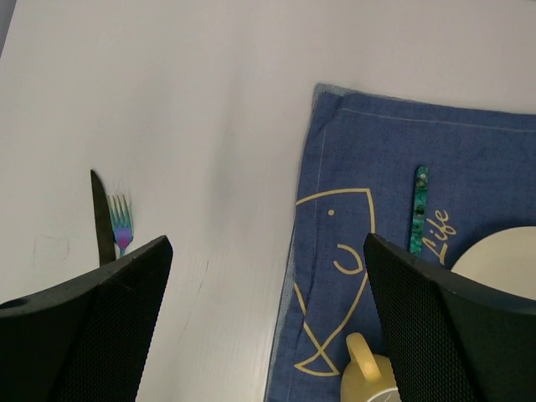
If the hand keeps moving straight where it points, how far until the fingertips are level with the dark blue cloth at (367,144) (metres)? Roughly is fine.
Looks like 0.20 m.
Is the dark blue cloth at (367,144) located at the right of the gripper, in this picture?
Yep.
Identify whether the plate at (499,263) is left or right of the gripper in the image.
Right!
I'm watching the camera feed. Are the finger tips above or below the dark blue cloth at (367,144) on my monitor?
In the picture, the finger tips are below the dark blue cloth at (367,144).
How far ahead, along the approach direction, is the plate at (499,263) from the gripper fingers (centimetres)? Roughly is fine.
Something like 9 cm.
